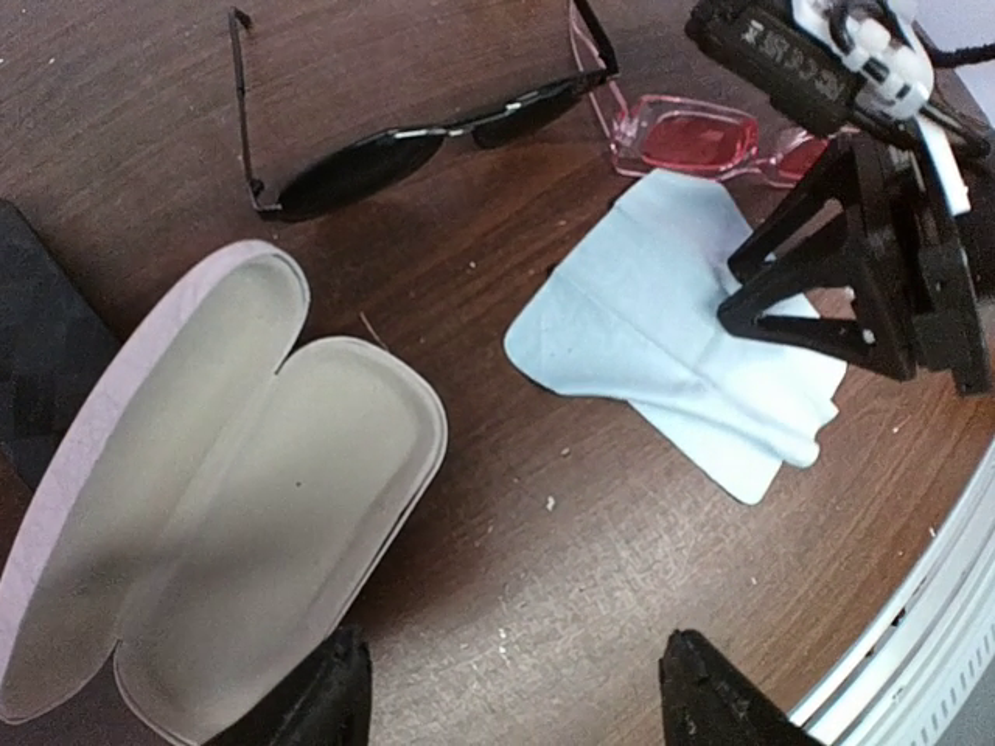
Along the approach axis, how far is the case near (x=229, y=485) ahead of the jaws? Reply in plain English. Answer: The case near (x=229, y=485) lies ahead of the gripper tips, along the gripper axis, by 6.9cm.
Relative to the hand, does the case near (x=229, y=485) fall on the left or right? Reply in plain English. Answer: To grasp the case near (x=229, y=485), the jaws have to slide left.
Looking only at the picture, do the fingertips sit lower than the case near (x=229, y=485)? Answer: Yes.
